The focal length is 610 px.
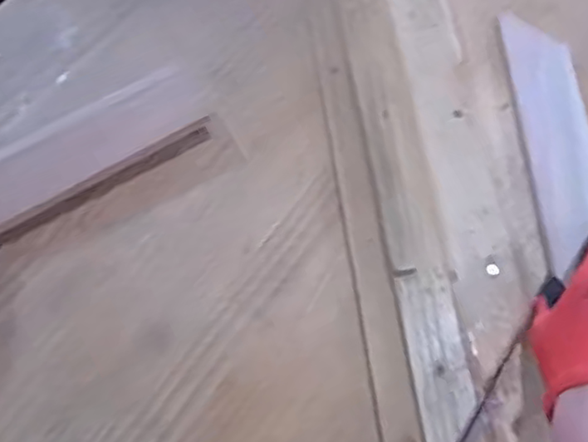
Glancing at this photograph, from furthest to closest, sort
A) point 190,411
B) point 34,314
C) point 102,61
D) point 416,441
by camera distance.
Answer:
1. point 102,61
2. point 34,314
3. point 190,411
4. point 416,441

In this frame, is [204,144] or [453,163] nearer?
[453,163]

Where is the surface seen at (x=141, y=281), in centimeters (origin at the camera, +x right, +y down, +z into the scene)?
(-12.1, 4.8, 55.4)

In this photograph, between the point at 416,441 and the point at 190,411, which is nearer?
the point at 416,441

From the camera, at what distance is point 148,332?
21.08 inches

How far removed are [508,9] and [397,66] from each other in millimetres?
158

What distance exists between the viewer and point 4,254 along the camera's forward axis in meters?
0.577

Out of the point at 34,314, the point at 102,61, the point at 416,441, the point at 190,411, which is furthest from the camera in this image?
the point at 102,61

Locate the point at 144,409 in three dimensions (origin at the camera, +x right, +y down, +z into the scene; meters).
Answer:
(-0.108, 0.140, 0.512)

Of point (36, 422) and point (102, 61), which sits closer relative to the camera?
point (36, 422)

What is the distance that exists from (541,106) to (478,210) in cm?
13.4

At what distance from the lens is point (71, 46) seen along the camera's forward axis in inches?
25.89

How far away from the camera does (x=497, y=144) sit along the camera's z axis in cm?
53.5

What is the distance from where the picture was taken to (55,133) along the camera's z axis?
575mm

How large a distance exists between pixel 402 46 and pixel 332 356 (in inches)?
11.36

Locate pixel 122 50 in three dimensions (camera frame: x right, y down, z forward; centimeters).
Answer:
(-16.2, -16.8, 63.6)

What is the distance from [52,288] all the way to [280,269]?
0.605 feet

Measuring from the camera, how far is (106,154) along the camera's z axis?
1.858 ft

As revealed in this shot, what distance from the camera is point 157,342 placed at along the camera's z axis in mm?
532

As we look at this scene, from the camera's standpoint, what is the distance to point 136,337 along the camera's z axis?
53.6 centimetres

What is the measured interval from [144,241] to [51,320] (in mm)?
91

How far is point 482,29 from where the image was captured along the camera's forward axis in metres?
0.594

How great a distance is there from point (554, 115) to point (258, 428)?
37.1 centimetres
